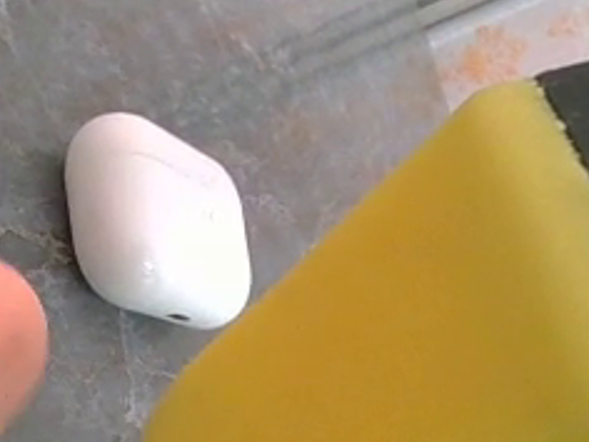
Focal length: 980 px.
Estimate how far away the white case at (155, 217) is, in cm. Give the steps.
Actual size ≈ 4.7 cm
Edge pixels: (143, 119), (170, 324)
Apparent size = √((170 - 143)² + (324 - 119)²) = 207 px
Distance = focal length · actual size / apparent size = 980 · 4.7 / 207 = 22.3 cm
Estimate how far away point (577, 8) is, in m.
0.728
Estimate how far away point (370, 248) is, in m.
0.066
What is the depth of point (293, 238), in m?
0.339
